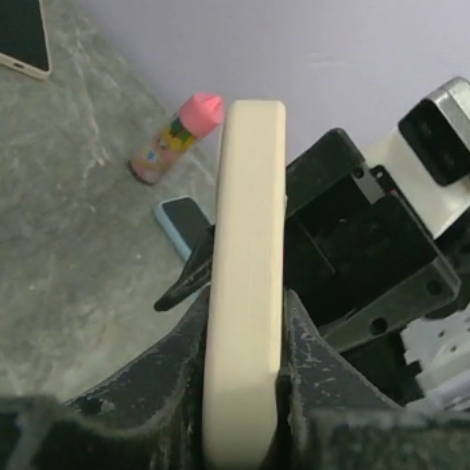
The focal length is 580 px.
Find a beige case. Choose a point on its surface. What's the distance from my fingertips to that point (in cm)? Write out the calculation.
Where the fingertips would meet: at (254, 297), depth ≈ 14.9 cm
Beige case: at (245, 291), depth ≈ 9.7 cm
Ahead = object depth − fingertip depth = 9.7 − 14.9 = -5.2 cm
Right of the fingertips ≈ 0.1 cm
Down from the fingertips ≈ -0.7 cm
Straight-line distance = √(ahead² + right² + down²) = √((-5.2)² + 0.1² + (-0.7)²) = 5.2 cm
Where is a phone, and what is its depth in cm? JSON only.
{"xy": [12, 26], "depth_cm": 64.7}
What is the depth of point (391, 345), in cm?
56.8
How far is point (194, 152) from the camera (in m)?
0.81
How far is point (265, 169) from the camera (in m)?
0.11
